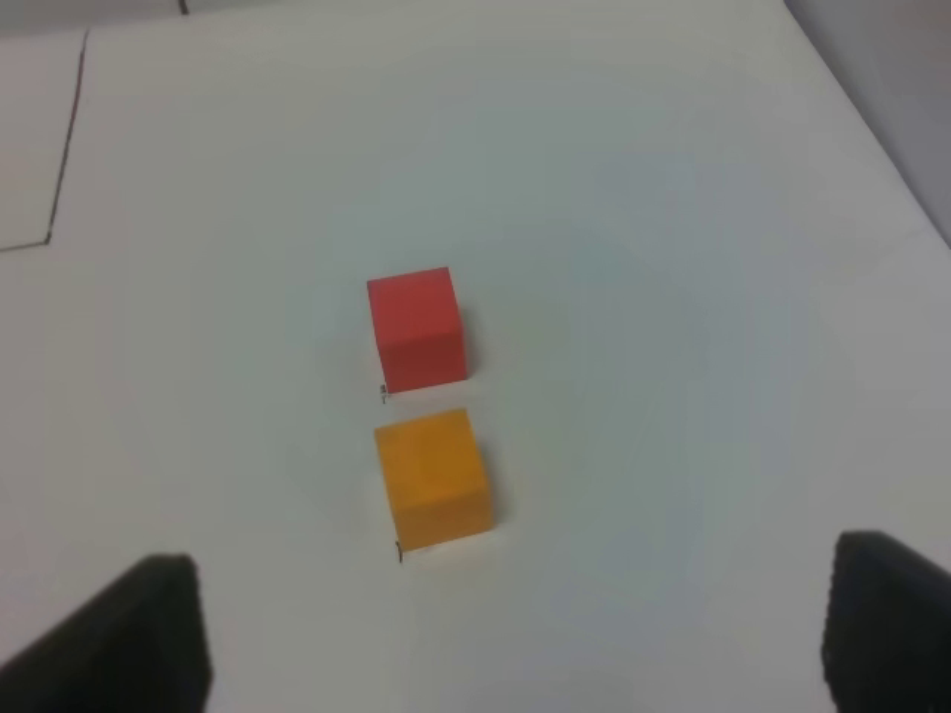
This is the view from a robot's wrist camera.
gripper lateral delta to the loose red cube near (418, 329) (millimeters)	left: 22
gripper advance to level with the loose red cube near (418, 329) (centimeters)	29.1
